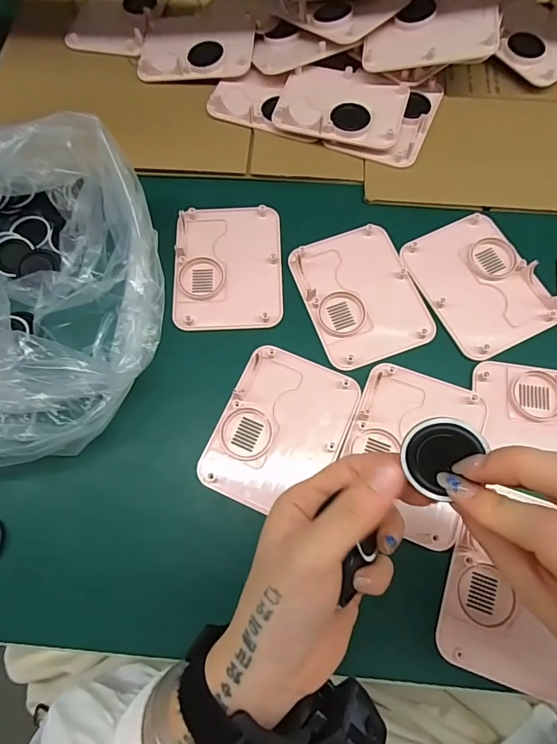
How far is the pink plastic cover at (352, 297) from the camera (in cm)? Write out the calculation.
Edge pixels: (336, 235), (389, 357)
True size: about 11.8 cm
Size in the image = sqrt((389 - 336)^2 + (357 - 235)^2) = 133 px
Focal length: about 430 px
Depth = focal length * true size / size in the image = 430 * 11.8 / 133 = 38.2 cm
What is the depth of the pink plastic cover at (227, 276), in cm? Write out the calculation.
Edge pixels: (227, 208), (227, 329)
True size: about 11.0 cm
Size in the image = 329 - 208 = 121 px
Depth = focal length * true size / size in the image = 430 * 11.0 / 121 = 39.1 cm
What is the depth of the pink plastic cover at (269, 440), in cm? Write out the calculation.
Edge pixels: (315, 363), (244, 505)
True size: about 12.7 cm
Size in the image = sqrt((315 - 244)^2 + (505 - 363)^2) = 159 px
Depth = focal length * true size / size in the image = 430 * 12.7 / 159 = 34.3 cm
